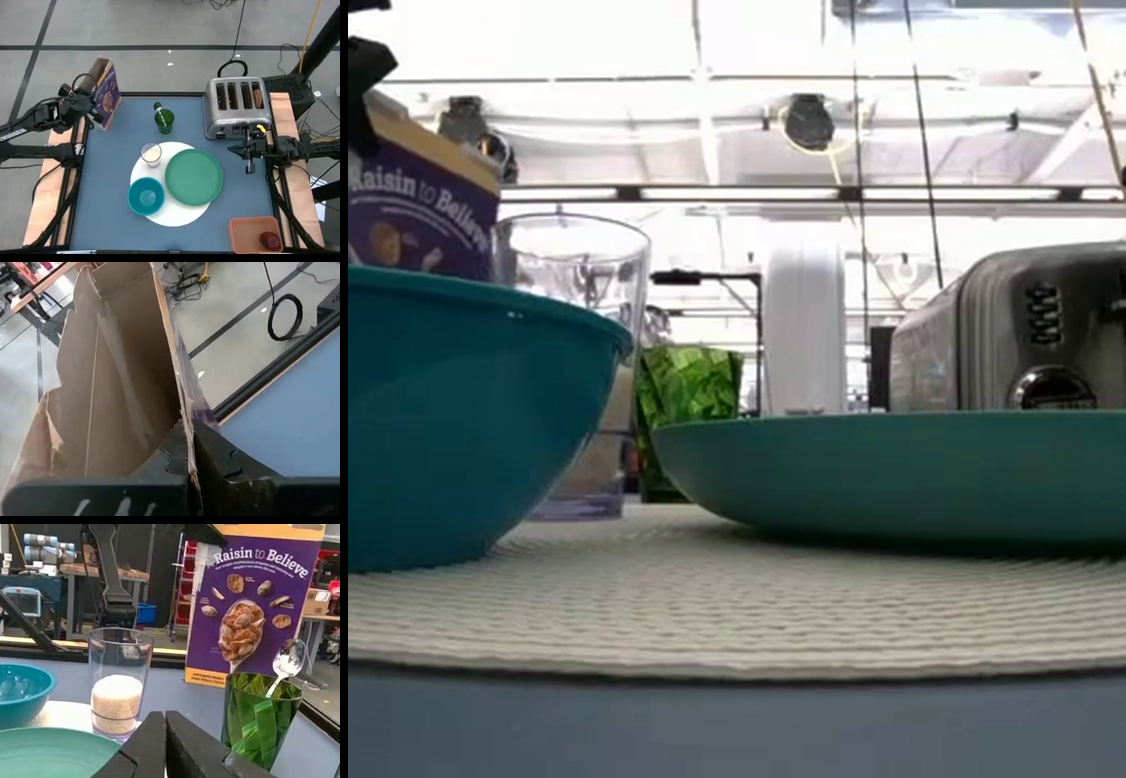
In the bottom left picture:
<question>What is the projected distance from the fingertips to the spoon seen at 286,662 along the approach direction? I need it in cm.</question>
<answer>about 27.8 cm</answer>
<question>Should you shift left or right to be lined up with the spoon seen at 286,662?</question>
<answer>right</answer>
